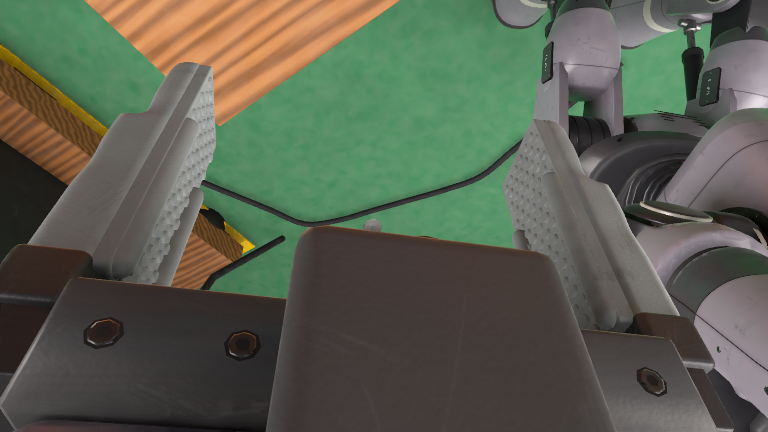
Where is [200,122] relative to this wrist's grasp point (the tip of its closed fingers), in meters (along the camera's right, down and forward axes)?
(-0.045, 0.001, -0.023)

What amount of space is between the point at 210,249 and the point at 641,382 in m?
1.79

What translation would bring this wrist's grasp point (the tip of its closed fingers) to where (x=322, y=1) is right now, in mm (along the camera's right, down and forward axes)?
(-66, -218, 411)

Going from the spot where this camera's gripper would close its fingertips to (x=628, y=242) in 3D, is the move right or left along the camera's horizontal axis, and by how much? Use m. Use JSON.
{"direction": "right", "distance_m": 0.061}

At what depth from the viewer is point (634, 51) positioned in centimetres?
142.4

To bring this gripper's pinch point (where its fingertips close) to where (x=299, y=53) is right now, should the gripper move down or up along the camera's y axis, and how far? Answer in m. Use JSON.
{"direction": "up", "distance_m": 0.172}

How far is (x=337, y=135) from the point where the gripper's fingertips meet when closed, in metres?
1.47

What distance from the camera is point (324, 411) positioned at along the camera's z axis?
0.04m

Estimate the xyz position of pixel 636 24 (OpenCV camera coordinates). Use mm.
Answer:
(580, -440, 1144)

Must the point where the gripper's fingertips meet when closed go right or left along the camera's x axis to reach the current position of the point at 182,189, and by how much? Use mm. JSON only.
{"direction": "left", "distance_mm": 47}

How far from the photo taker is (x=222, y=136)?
1.60m

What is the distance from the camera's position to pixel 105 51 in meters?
1.40

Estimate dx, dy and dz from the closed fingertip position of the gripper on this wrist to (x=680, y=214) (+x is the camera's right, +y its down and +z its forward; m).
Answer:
(0.252, 0.025, 0.261)

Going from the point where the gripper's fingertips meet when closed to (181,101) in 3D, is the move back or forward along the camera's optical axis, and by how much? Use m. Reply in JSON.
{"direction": "back", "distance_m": 0.032}

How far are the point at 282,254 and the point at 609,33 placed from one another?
1.48m

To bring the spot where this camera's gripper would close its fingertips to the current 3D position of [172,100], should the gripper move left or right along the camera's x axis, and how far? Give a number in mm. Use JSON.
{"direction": "left", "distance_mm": 48}

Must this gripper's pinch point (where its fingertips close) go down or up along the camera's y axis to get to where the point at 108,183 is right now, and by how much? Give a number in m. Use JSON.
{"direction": "down", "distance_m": 0.020}

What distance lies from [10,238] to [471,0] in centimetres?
137.5

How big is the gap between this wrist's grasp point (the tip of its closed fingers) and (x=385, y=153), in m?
1.51

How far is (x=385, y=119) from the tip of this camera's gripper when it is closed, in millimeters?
1436
